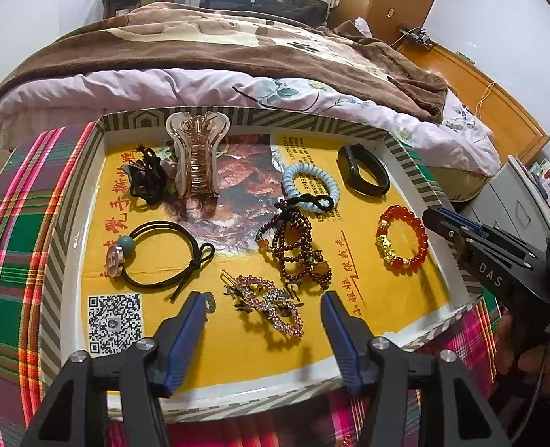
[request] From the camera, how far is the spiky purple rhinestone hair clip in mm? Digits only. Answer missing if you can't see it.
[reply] 141
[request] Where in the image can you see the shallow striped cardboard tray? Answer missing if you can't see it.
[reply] (70, 209)
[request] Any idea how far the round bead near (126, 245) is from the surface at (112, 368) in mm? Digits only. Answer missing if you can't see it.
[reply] 88
